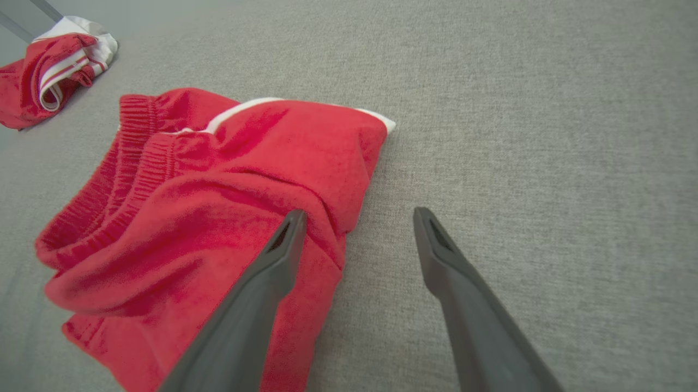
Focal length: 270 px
The scene depth at the garment located at (218, 185) is 11.4 centimetres.
In camera coordinates, the point at (570, 78) has a depth of 14.7 centimetres.
The point at (576, 231) appears at a camera distance of 11.6 centimetres.
